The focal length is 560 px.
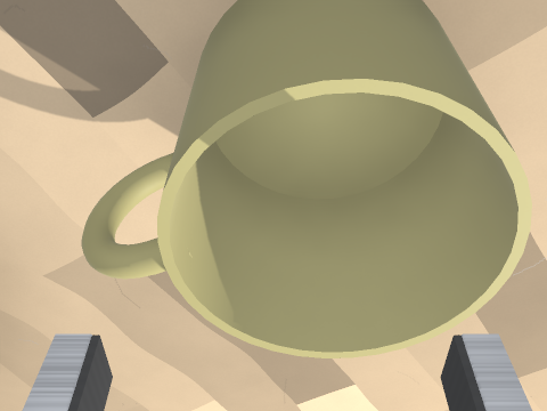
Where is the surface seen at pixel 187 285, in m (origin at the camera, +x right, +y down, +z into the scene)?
(-0.023, 0.021, 0.147)

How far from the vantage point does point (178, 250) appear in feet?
0.48

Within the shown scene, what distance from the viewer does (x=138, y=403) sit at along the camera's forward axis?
32.1cm

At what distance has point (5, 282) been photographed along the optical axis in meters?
0.26

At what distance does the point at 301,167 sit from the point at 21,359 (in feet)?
0.64

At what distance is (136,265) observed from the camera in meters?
0.15

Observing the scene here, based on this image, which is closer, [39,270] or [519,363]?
[39,270]

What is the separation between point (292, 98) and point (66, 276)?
183 millimetres

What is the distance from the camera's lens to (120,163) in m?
0.22

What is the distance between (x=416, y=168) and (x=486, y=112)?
0.275 ft

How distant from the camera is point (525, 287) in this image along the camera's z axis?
25.5cm

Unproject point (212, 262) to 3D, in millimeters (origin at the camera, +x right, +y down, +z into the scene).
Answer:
(-18, 17, 166)

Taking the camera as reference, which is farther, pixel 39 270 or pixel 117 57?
pixel 39 270

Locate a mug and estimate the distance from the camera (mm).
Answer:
[328,183], 215 mm

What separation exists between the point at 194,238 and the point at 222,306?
0.84 inches

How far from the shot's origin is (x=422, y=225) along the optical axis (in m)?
0.18

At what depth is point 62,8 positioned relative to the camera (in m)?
0.18
